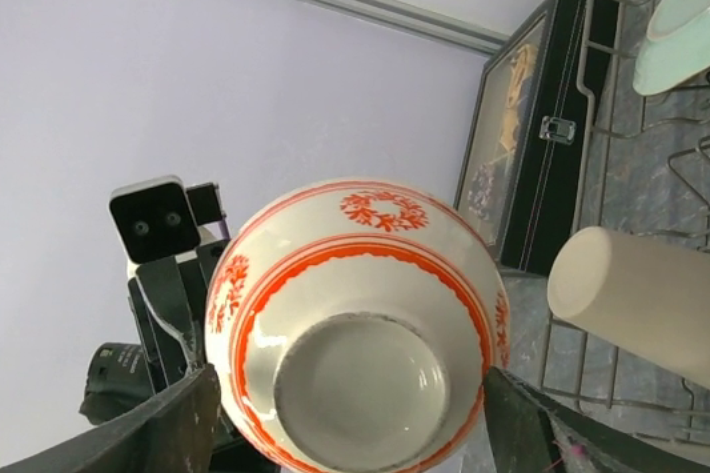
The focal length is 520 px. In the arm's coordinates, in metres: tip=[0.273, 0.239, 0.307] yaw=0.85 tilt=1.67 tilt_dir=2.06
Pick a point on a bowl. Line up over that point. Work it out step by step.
Bowl: pixel (355, 332)
Spot straight below the gripper: (351, 378)
Gap right in the picture: about 0.016 m
Gap up in the picture: about -0.001 m
Picture right, in the arm's axes = (cos(yaw), sin(yaw)) = (cos(0.85), sin(0.85)) = (0.660, 0.751)
Picture up, in the arm's axes = (-sin(yaw), cos(yaw)) = (-0.751, 0.660)
Move = gap right * picture right + gap up * picture up = 0.016 * (0.660, 0.751) + (-0.001) * (-0.751, 0.660) = (0.011, 0.011) m
New position = tip + move = (0.273, 0.239) + (0.011, 0.011) = (0.284, 0.250) m
Distance to move = sqrt(0.011^2 + 0.011^2) = 0.016 m
Lined up already (within 0.02 m)? 0.016 < 0.02, so yes
